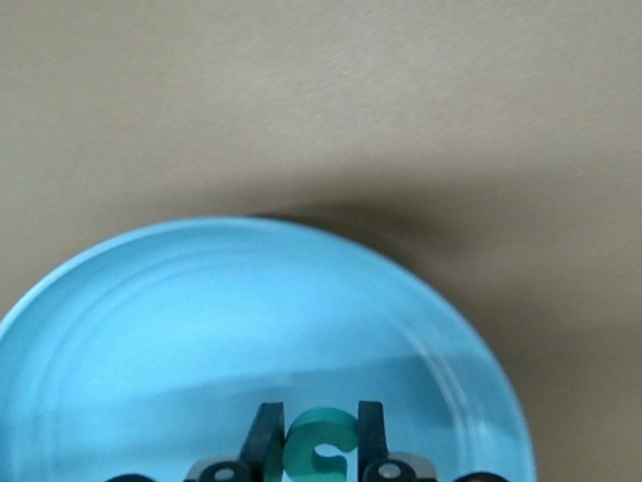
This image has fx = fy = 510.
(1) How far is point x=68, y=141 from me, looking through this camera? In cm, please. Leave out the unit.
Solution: 18.4
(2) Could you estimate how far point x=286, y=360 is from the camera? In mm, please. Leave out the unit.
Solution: 187
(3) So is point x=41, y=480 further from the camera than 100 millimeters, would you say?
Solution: Yes
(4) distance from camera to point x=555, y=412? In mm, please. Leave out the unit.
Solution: 186
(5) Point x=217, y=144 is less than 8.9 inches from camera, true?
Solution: Yes
